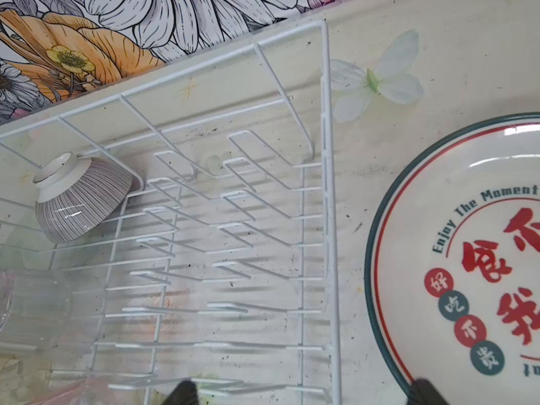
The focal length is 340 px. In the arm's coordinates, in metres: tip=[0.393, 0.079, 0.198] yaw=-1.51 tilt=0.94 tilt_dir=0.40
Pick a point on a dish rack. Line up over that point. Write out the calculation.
Dish rack: pixel (211, 255)
Going straight down, the gripper lands at: (402, 372)
Error right in the picture ≈ -0.182 m
Error up in the picture ≈ 0.101 m
Picture right, in the arm's axes = (cos(yaw), sin(yaw)) = (cos(-1.51), sin(-1.51)) = (0.061, -0.998)
Picture up, in the arm's axes = (-sin(yaw), cos(yaw)) = (0.998, 0.061)
Move = error right × picture right + error up × picture up = -0.182 × (0.061, -0.998) + 0.101 × (0.998, 0.061) = (0.090, 0.188) m
Target = tip + move = (0.393, 0.079) + (0.090, 0.188) = (0.483, 0.267) m
Length of the move = √(0.090² + 0.188²) = 0.208 m
Lined up already (within 0.02 m)? 0.208 ≥ 0.02, so no
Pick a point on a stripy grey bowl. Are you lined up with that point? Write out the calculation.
Stripy grey bowl: pixel (84, 187)
Going straight down, the gripper lands at: (402, 372)
Error right in the picture ≈ -0.308 m
Error up in the picture ≈ 0.170 m
Picture right, in the arm's axes = (cos(yaw), sin(yaw)) = (cos(-1.51), sin(-1.51)) = (0.061, -0.998)
Picture up, in the arm's axes = (-sin(yaw), cos(yaw)) = (0.998, 0.061)
Move = error right × picture right + error up × picture up = -0.308 × (0.061, -0.998) + 0.170 × (0.998, 0.061) = (0.151, 0.318) m
Target = tip + move = (0.393, 0.079) + (0.151, 0.318) = (0.544, 0.397) m
Length of the move = √(0.151² + 0.318²) = 0.352 m
Lined up (within 0.02 m)? 0.352 ≥ 0.02, so no
